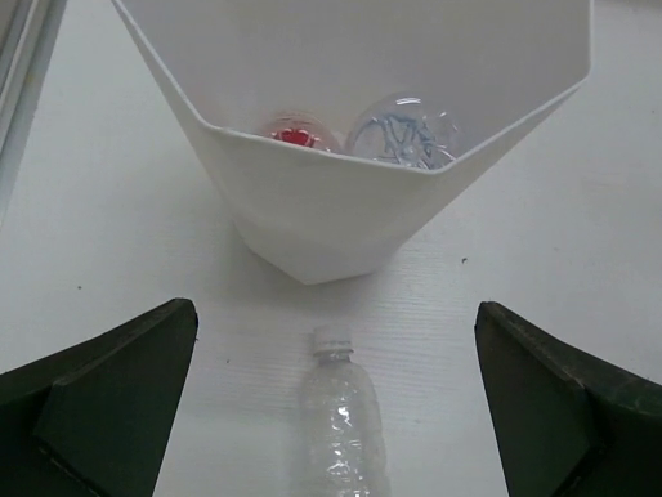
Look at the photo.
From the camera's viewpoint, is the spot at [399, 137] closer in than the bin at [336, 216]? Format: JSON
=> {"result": false}
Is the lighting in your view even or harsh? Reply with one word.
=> Even
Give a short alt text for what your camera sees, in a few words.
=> Clear plastic bottle beside a white bin
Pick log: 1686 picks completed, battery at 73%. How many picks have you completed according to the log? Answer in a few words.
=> 1686 picks
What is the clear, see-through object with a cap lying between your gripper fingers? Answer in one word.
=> Bottle
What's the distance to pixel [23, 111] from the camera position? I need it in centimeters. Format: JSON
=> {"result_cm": 50.3}
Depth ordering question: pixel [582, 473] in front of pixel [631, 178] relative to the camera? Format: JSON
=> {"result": true}
